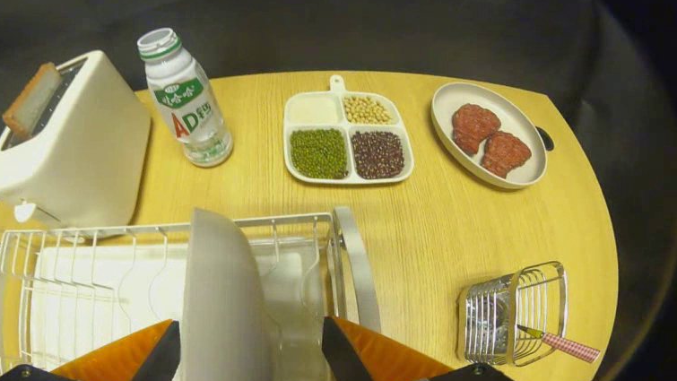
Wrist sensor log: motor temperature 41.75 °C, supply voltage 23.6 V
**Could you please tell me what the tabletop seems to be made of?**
Light-coloured wood

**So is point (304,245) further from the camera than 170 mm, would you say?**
yes

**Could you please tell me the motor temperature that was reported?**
The motor temperature was reported as 41.75 °C.

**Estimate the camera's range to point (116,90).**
around 251 mm

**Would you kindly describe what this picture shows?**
A gripper with orange and black fingers is near a pale plate at a wire rack, on a table with a toaster, a white and green bottle, a divided tray of beans, a dish with two brown-red patties and a metal basket.

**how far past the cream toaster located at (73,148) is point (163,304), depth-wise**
around 56 mm

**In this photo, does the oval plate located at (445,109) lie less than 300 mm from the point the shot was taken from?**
no

